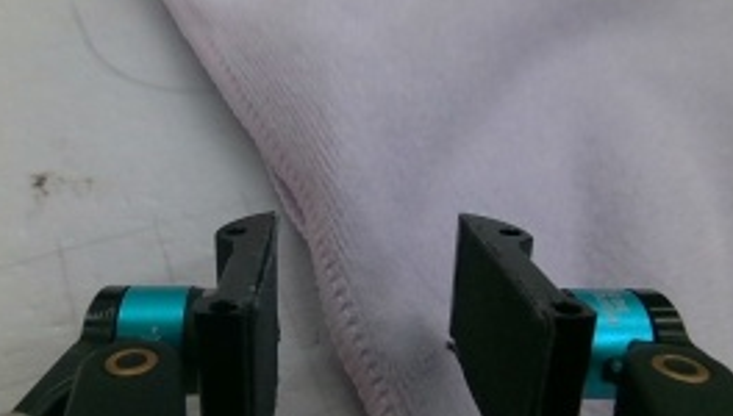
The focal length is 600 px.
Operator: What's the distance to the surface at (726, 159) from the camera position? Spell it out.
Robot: Seventeen centimetres.
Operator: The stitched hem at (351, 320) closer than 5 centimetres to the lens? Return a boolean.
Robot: False
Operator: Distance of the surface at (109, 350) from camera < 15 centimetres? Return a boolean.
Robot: True
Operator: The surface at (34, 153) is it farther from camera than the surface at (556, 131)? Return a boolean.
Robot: False
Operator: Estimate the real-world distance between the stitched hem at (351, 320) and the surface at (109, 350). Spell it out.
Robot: Four centimetres.
